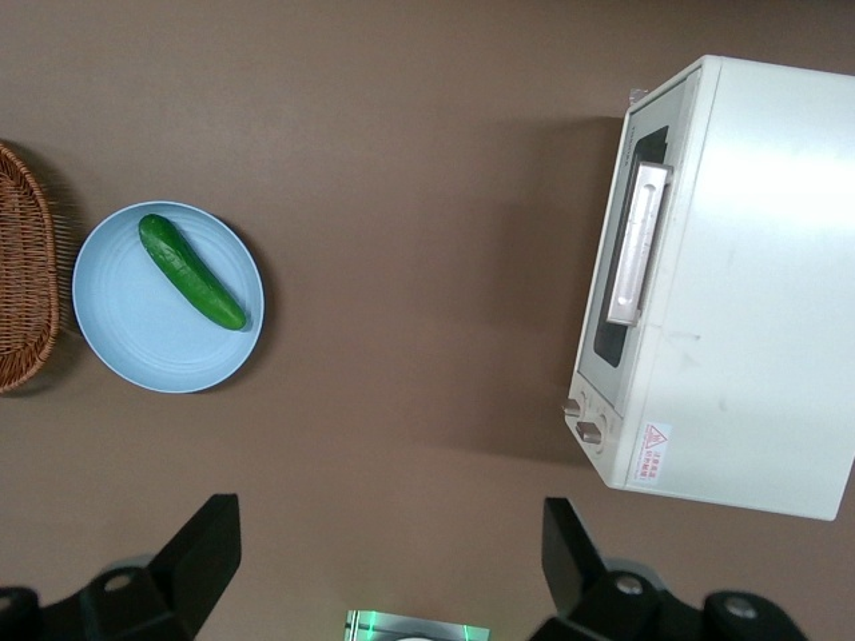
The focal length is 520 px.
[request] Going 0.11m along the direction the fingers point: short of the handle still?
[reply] yes
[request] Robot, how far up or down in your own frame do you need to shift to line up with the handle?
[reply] 0.081m up.
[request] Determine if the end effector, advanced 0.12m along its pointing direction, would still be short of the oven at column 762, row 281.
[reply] yes
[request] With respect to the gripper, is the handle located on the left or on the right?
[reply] Right for the handle.
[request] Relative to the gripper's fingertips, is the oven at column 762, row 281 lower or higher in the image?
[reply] The oven at column 762, row 281 is higher in the image.
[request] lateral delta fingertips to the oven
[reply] Probably 0.271m right.
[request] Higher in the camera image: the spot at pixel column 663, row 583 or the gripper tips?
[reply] The gripper tips are higher in the camera image.
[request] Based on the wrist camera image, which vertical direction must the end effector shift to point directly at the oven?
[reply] Go up.
